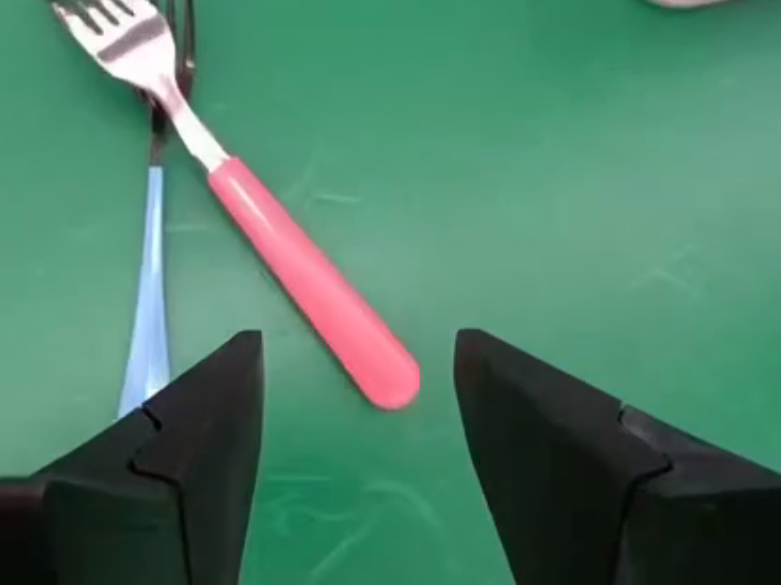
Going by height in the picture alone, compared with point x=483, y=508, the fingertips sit higher.
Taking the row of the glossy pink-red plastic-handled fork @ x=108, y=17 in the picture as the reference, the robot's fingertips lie below it.
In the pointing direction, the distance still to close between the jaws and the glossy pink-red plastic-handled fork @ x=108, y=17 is 113 millimeters.
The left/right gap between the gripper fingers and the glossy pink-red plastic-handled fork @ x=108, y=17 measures 74 millimeters to the left.
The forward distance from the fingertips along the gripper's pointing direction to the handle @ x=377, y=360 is 73 millimeters.
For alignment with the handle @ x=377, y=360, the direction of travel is right.
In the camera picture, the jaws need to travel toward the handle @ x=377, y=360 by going down.
